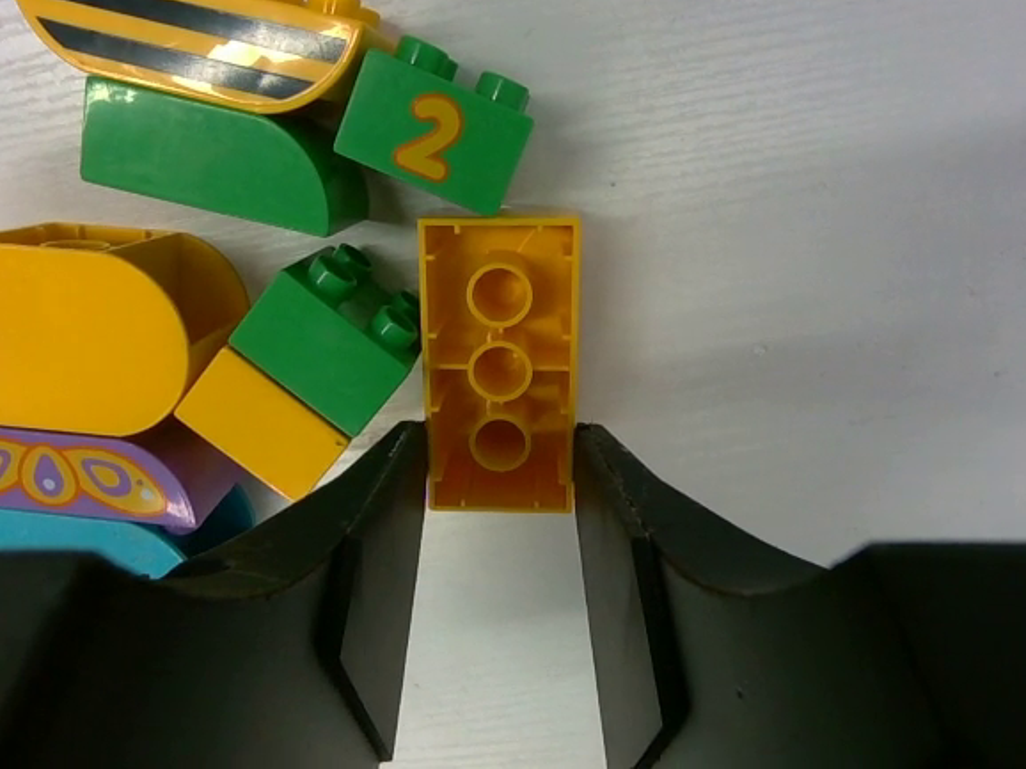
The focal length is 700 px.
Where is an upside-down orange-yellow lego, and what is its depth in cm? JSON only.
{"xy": [499, 334], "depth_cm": 14.1}
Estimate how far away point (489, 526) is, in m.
0.177
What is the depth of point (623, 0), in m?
0.142
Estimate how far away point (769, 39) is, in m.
0.142
